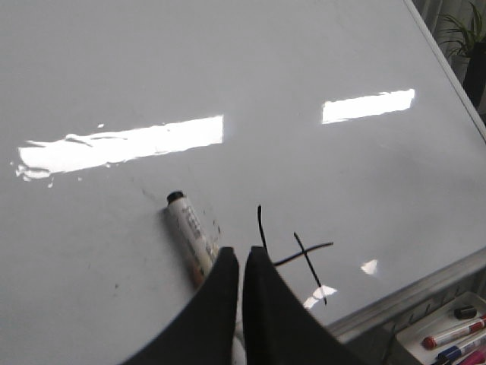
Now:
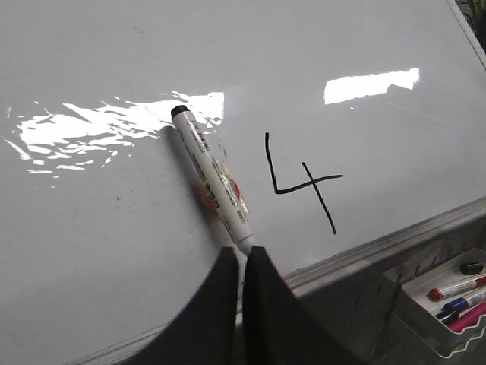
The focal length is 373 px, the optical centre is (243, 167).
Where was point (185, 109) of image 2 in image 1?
[181, 196]
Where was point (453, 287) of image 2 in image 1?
[447, 335]
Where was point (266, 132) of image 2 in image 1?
[259, 205]
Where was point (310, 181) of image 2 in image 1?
[302, 251]
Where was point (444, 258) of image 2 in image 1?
[438, 304]
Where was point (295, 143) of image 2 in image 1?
[287, 213]
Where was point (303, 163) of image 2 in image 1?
[294, 233]
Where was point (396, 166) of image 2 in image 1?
[385, 228]
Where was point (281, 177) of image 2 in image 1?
[273, 249]
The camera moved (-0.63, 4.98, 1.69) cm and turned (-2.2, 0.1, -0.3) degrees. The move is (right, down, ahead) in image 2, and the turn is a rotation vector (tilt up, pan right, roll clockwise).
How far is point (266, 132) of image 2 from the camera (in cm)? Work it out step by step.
Same point in image 1: (259, 205)
Lens distortion: small
With the camera's turn undone = (259, 205) rotated by (2.2, -0.1, 0.3) degrees = (258, 191)
Shift in y = 191 - 132 = 59 px
Pixels from centre = 191 - 167 = 24 px
Depth = (focal length * move down - pixels from centre * move ahead) / shift = (373 * 4.98 - 24 * 1.69) / 59 = (1857.54 - 40.56) / 59 = 1816.98 / 59 = 30.8 cm
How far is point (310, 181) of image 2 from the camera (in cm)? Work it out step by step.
Same point in image 1: (302, 251)
Lens distortion: small
With the camera's turn undone = (302, 251) rotated by (2.2, -0.1, 0.3) degrees = (300, 236)
Shift in y = 236 - 181 = 55 px
Pixels from centre = 236 - 167 = 69 px
Depth = (focal length * move down - pixels from centre * move ahead) / shift = (373 * 4.98 - 69 * 1.69) / 55 = (1857.54 - 116.61) / 55 = 1740.93 / 55 = 31.7 cm
